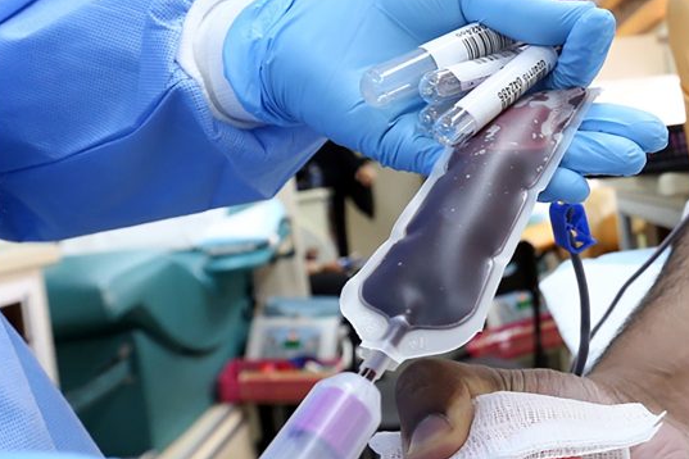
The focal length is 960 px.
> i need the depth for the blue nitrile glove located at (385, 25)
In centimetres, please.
Looks like 43.0 cm.
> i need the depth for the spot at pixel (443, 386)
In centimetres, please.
Looks like 34.5 cm.
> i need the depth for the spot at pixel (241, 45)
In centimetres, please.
Looks like 44.6 cm.
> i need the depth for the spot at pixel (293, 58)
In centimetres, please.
Looks like 42.7 cm.
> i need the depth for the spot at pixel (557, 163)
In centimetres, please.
Looks like 38.1 cm.
